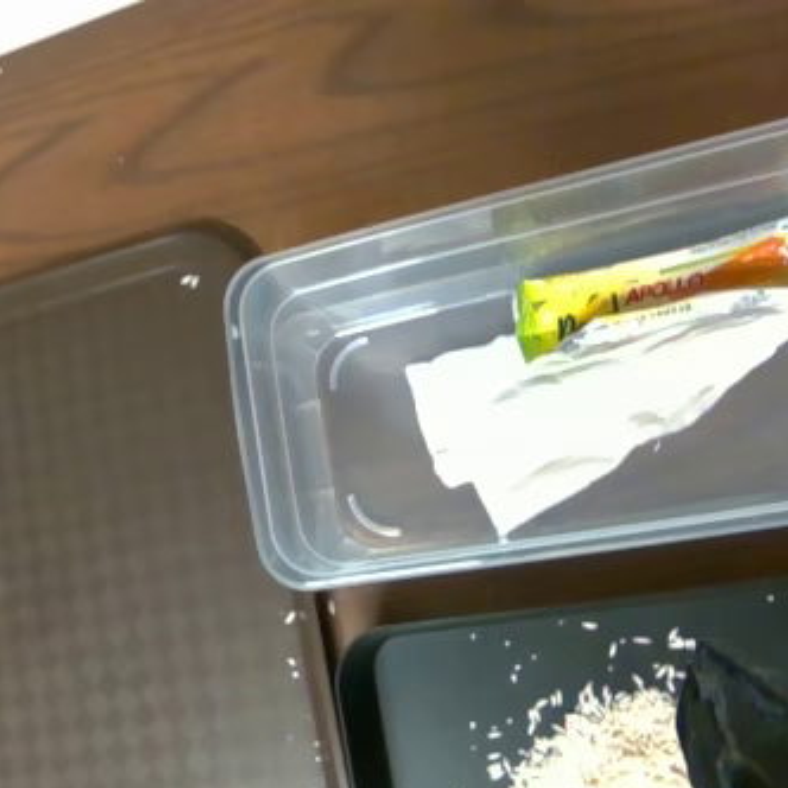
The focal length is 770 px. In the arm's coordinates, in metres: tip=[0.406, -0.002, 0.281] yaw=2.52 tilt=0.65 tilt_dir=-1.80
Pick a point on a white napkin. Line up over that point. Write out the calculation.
White napkin: at (537, 426)
Spot straight below the gripper: (460, 591)
Error right in the image ~ 0.037 m
Error up in the image ~ 0.075 m
Image right, in the arm's axes = (cos(yaw), sin(yaw)) = (cos(2.52), sin(2.52)) = (-0.813, 0.582)
Image up, in the arm's axes = (-sin(yaw), cos(yaw)) = (-0.582, -0.813)
Move = error right * image right + error up * image up = 0.037 * (-0.813, 0.582) + 0.075 * (-0.582, -0.813) = (-0.074, -0.039) m
New position = tip + move = (0.406, -0.002) + (-0.074, -0.039) = (0.332, -0.041) m
Length of the move = sqrt((-0.074)**2 + (-0.039)**2) = 0.084 m
Lined up before moving (within 0.02 m)? 0.084 >= 0.02, so no
